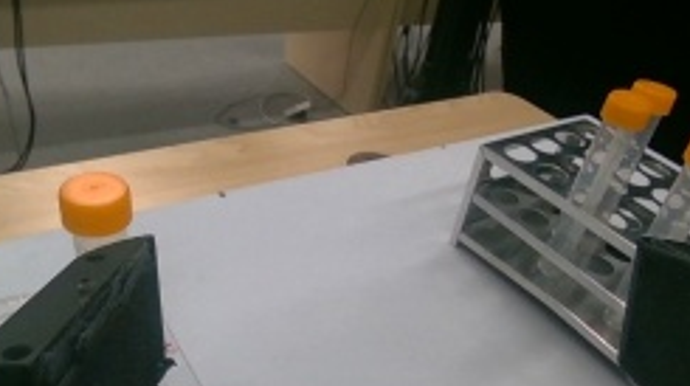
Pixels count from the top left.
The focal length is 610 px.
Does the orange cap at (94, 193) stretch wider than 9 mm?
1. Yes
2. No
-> 1
